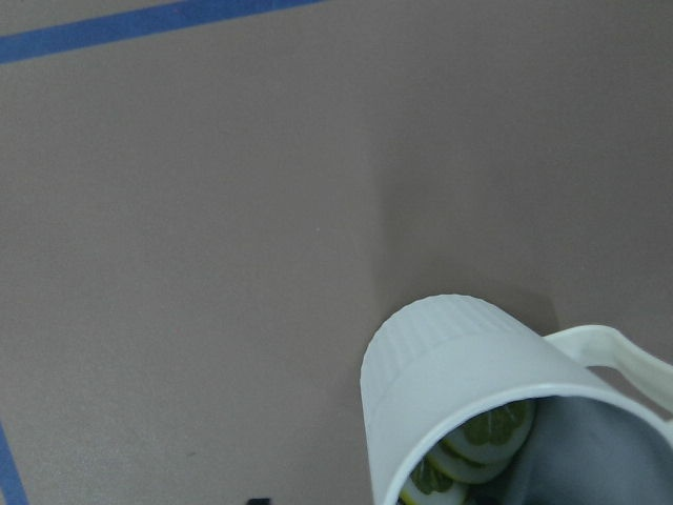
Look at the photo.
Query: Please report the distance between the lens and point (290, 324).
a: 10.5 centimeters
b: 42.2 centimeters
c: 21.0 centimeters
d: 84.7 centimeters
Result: c
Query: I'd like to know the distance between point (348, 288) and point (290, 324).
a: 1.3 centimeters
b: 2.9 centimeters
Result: b
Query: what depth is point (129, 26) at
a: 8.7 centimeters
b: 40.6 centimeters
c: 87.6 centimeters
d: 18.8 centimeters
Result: d
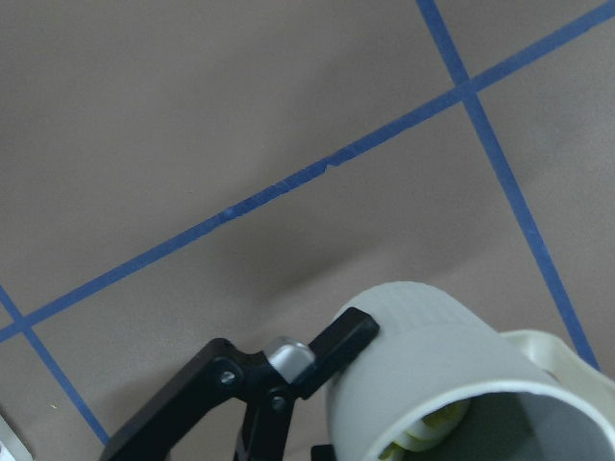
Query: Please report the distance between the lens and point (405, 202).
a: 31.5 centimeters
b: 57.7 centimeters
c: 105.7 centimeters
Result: a
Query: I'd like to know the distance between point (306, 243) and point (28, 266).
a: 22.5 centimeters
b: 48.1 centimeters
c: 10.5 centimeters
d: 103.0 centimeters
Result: a
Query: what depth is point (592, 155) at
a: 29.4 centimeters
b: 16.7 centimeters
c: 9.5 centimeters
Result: a
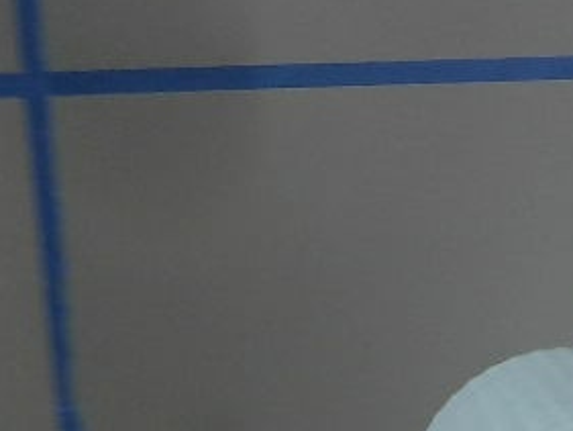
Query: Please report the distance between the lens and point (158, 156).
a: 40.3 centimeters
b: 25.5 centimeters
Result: a
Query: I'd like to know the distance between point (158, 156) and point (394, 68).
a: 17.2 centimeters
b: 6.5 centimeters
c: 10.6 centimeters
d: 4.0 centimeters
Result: c
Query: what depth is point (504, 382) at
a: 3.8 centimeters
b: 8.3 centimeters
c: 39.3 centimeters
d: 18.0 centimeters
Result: d
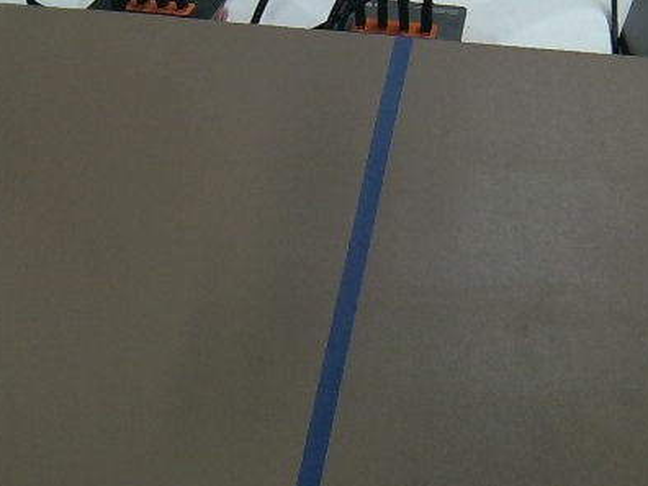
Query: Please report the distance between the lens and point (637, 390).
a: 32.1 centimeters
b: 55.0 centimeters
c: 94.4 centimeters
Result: a
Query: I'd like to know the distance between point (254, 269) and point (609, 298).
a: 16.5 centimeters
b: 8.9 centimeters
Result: a
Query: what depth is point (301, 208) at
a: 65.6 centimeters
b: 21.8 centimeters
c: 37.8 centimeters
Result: c
